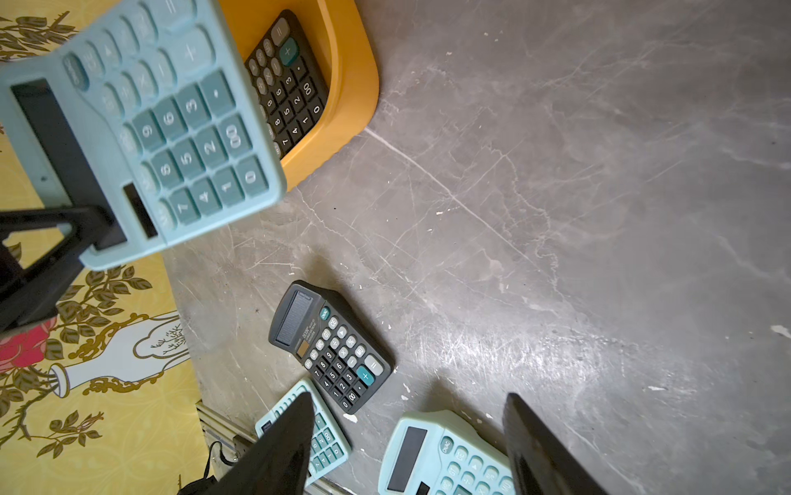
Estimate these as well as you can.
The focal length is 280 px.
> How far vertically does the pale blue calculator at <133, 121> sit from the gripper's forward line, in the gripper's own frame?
Around 8 centimeters up, I think.
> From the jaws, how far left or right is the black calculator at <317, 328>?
11 centimeters left, roughly.
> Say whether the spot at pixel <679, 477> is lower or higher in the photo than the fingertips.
The spot at pixel <679, 477> is lower in the photo.
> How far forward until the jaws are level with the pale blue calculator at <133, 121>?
11 centimeters more.
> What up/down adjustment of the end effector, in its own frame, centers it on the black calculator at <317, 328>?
It's 14 centimeters down.
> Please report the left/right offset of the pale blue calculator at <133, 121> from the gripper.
It's 15 centimeters left.
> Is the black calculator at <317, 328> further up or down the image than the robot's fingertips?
The black calculator at <317, 328> is further up in the image.
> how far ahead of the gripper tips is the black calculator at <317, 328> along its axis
20 centimeters along the approach axis.
